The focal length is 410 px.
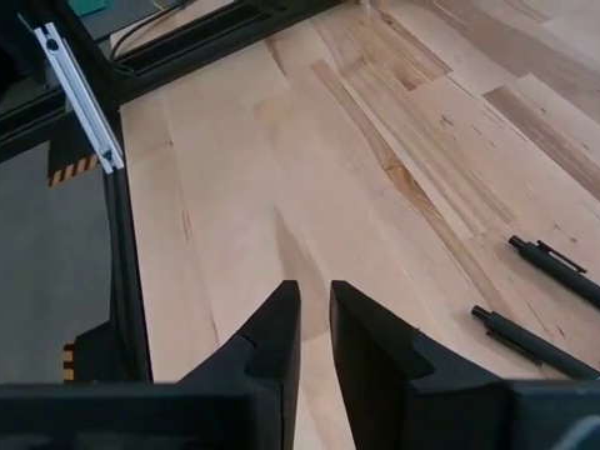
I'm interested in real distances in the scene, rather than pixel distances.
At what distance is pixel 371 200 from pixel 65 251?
61.20 inches

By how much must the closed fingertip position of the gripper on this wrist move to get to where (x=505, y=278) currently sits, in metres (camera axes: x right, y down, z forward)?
(0.119, 0.014, 0.141)

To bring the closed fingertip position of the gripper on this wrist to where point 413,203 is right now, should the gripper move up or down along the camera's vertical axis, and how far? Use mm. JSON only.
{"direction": "up", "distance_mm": 34}

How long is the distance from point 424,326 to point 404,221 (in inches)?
3.01

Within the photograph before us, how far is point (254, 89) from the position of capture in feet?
1.361

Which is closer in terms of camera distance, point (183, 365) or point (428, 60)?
point (183, 365)

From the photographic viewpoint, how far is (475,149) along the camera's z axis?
1.012 ft

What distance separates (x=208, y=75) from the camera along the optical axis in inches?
17.76

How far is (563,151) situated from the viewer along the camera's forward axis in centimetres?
29.0

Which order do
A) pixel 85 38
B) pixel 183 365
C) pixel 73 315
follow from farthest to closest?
pixel 73 315
pixel 85 38
pixel 183 365

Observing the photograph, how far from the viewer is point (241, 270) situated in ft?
0.980

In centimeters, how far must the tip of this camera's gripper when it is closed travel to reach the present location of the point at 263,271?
18.8

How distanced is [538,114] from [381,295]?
18.8cm

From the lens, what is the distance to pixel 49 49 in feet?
1.242

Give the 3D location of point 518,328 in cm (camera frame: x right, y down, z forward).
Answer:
(11.9, 5.7, 22.7)

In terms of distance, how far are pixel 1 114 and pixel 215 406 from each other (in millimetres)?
594

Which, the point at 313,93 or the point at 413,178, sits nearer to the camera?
the point at 413,178

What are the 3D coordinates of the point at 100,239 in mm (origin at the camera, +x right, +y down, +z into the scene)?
(-761, 55, 1507)

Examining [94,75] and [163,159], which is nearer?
[163,159]

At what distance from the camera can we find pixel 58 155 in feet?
6.203

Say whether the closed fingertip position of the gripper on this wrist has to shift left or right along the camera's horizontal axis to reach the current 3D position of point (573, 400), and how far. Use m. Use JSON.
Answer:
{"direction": "right", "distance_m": 0.018}

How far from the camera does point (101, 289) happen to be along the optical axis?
4.534ft

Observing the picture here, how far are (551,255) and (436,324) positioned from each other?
78mm

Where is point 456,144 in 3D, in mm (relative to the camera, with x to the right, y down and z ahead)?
(120, -62, 315)

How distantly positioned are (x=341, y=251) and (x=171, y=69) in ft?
1.026

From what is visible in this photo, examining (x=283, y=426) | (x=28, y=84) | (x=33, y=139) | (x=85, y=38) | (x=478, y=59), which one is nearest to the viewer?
(x=283, y=426)

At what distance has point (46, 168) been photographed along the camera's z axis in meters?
1.854
